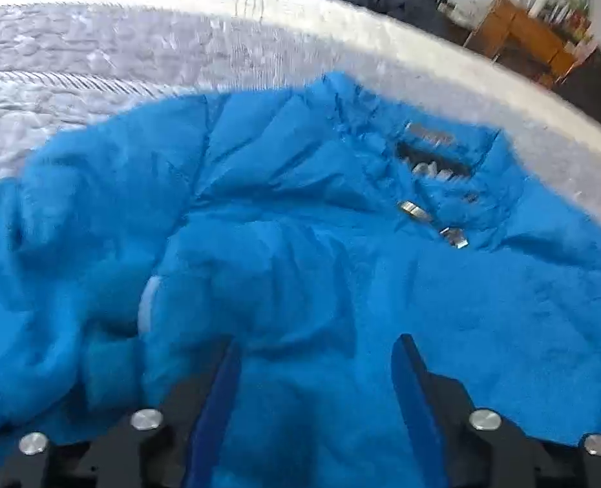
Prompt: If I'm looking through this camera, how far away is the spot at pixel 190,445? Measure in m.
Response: 0.072 m

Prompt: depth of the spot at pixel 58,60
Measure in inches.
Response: 10.9 in

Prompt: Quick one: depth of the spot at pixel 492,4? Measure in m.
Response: 2.405 m

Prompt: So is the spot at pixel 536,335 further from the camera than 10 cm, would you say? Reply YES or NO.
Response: YES

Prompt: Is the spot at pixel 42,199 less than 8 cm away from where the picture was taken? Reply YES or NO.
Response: NO

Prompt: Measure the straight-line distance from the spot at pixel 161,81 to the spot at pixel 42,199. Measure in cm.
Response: 17.7 cm

